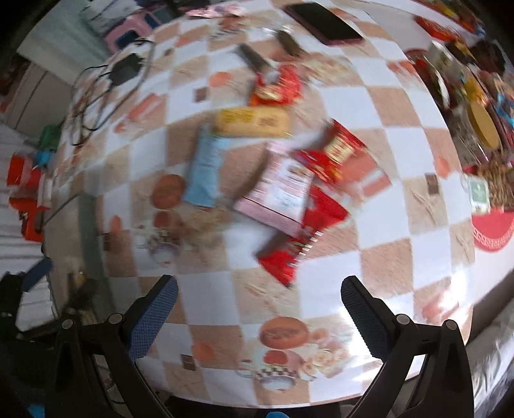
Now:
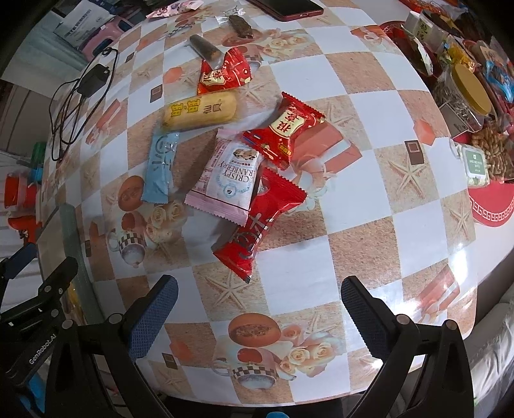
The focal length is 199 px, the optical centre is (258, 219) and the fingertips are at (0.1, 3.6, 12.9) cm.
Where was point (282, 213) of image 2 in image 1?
[325, 228]
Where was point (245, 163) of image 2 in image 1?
[298, 180]
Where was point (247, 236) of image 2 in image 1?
[296, 246]
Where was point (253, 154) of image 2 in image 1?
[306, 172]
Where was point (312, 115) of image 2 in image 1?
[356, 144]
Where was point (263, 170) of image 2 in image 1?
[312, 188]
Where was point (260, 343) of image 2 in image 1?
[288, 345]
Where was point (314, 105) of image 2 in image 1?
[357, 135]
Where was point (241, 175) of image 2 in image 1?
[295, 190]
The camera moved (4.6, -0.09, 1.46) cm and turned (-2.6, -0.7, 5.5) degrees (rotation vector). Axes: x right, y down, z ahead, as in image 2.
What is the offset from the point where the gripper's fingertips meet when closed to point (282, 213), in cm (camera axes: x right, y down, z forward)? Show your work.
Same point in image 1: (325, 228)
Lens distortion: small
Without the rotation = (325, 228) rotated by (2.6, 0.7, -5.5) degrees = (328, 212)
Parallax in x = 328 − 282 = 46 px
Pixels from centre = 328 − 258 = 70 px
Depth = (focal length × move right − pixels from centre × move ahead) ÷ parallax = (199 × 4.6 − 70 × 1.46) ÷ 46 = (915.4 − 102.2) ÷ 46 = 813.2 ÷ 46 = 17.7 cm
Right of the camera = (x − centre x) × depth ÷ focal length = (282 − 258) × 17.7 ÷ 199 = 2.1 cm
Down from the camera = (y − centre y) × depth ÷ focal length = (213 − 219) × 17.7 ÷ 199 = -0.5 cm
Offset = (right, down, depth) − fingertips = (2.1, -0.5, 17.7) − (0.1, 3.6, 12.9) = (2.0, -4.1, 4.8) cm
Between the fingers? no
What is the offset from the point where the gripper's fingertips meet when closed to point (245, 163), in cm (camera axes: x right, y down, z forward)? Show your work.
Same point in image 1: (298, 180)
Lens distortion: small
Without the rotation = (298, 180) rotated by (2.6, 0.7, -5.5) degrees = (297, 167)
Parallax in x = 297 − 245 = 52 px
Pixels from centre = 297 − 258 = 39 px
Depth = (focal length × move right − pixels from centre × move ahead) ÷ parallax = (199 × 4.6 − 39 × 1.46) ÷ 52 = (915.4 − 56.94) ÷ 52 = 858.46 ÷ 52 = 16.5 cm
Right of the camera ≈ -1.1 cm
Down from the camera ≈ -4.8 cm
Offset = (right, down, depth) − fingertips = (-1.1, -4.8, 16.5) − (0.1, 3.6, 12.9) = (-1.2, -8.4, 3.6) cm
Between the fingers? no
